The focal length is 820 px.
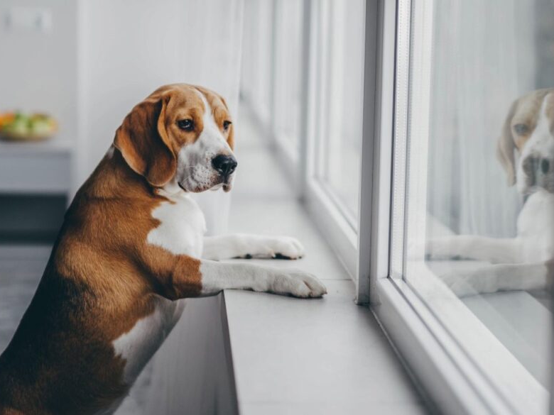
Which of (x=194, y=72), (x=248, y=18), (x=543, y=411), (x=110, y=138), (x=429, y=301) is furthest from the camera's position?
(x=248, y=18)

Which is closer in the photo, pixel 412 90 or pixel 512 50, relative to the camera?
pixel 512 50

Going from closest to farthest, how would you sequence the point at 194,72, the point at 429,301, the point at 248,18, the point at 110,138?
the point at 429,301, the point at 194,72, the point at 110,138, the point at 248,18

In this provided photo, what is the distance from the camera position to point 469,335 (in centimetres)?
121

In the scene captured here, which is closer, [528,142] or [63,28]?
[528,142]

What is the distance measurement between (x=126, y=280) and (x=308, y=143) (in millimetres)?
1239

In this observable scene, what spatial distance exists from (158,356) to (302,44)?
136 cm

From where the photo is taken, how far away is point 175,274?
156cm

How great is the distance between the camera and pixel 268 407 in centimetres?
116

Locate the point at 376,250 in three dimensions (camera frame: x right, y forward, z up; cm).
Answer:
(19, 157, -8)

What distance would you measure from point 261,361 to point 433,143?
47 cm

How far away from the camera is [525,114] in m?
0.98

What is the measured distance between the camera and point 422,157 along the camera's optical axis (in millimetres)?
1442

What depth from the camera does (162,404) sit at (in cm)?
196

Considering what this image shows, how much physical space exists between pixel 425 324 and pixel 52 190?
2568 millimetres

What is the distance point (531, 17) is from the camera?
0.97m

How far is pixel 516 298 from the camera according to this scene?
1.03 m

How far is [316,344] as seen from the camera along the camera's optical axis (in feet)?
4.60

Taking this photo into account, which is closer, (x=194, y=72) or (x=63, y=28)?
(x=194, y=72)

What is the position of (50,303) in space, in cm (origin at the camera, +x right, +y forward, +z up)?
(-43, 156, -18)

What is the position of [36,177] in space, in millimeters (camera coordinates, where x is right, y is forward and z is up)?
(-1047, 3558, 130)

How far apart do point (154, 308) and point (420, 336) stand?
575 mm

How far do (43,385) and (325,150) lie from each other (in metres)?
1.33
